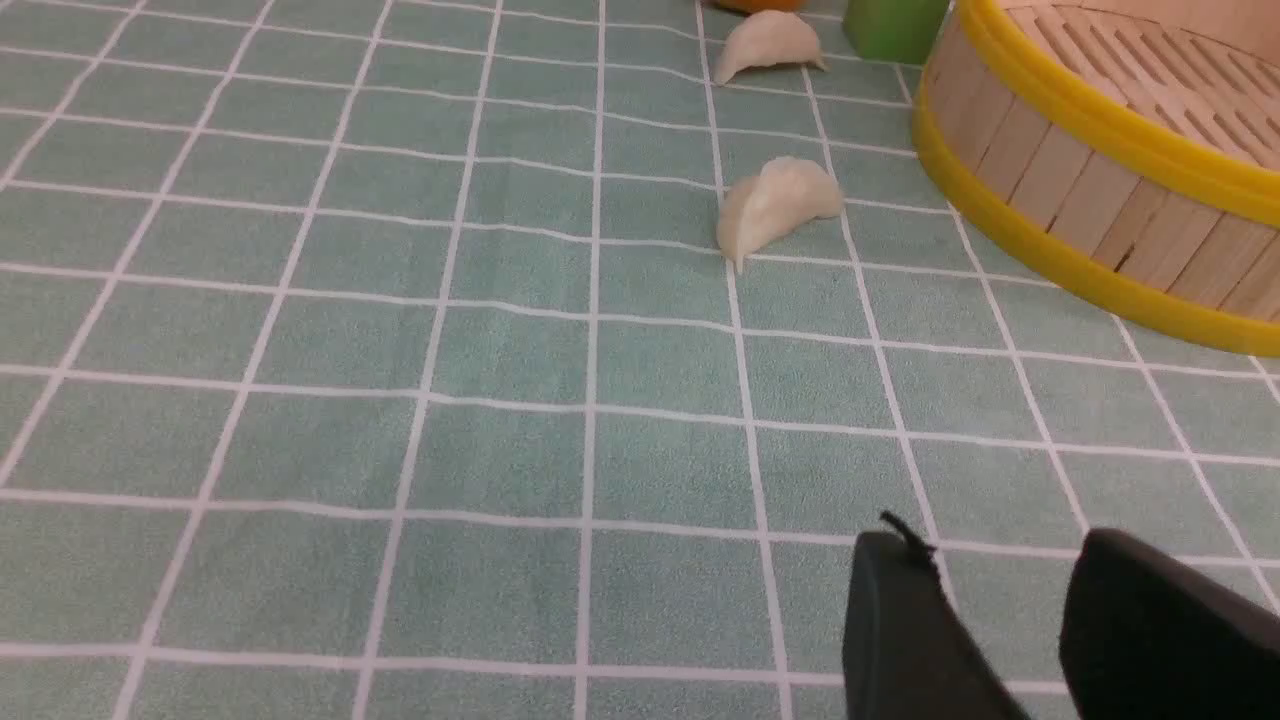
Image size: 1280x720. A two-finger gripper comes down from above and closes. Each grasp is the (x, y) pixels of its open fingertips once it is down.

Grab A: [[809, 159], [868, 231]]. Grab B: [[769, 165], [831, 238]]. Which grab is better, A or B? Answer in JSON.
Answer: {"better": "B", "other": "slips"}

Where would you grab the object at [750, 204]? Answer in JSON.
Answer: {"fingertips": [[743, 173], [820, 237]]}

